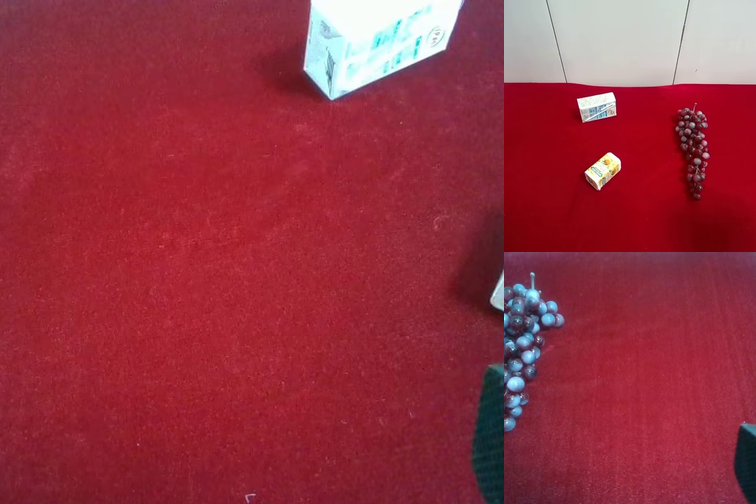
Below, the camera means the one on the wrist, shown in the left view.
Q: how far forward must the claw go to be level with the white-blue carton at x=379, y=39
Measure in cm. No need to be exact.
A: 41
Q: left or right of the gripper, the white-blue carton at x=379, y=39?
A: right
